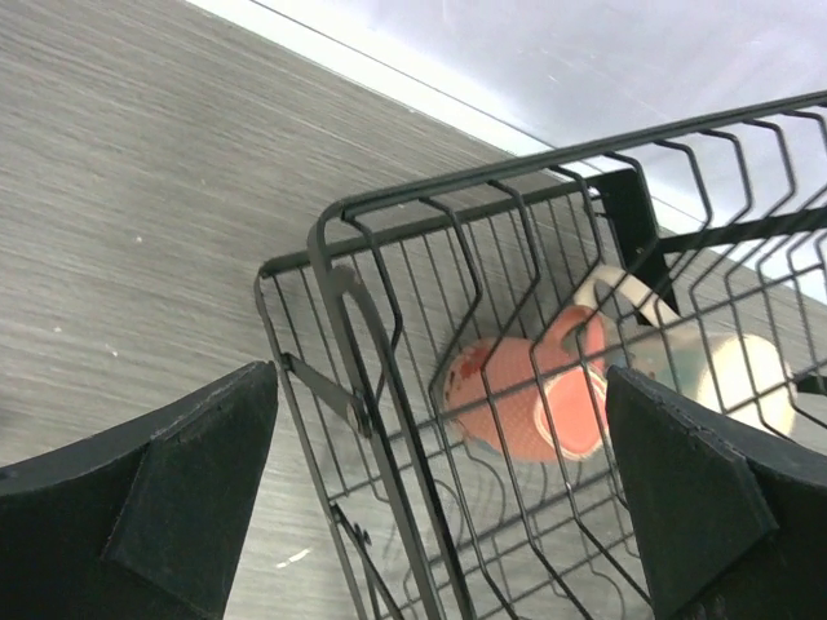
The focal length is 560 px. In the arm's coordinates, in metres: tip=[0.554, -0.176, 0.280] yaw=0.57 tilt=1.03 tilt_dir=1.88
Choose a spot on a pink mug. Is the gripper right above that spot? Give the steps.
Pink mug: at (565, 390)
Going straight down, the gripper lands at: (296, 374)
Error right in the image: about 0.124 m
Error up in the image: about -0.008 m
Image right, in the arm's axes = (cos(yaw), sin(yaw)) = (cos(0.57), sin(0.57)) = (0.842, 0.540)
Image up, in the arm's axes = (-sin(yaw), cos(yaw)) = (-0.540, 0.842)
Move = error right * image right + error up * image up = 0.124 * (0.842, 0.540) + (-0.008) * (-0.540, 0.842) = (0.109, 0.060) m
New position = tip + move = (0.554, -0.176) + (0.109, 0.060) = (0.663, -0.116) m
Length of the move = sqrt(0.109^2 + 0.060^2) = 0.124 m
Lined up (within 0.02 m)? 0.124 >= 0.02, so no
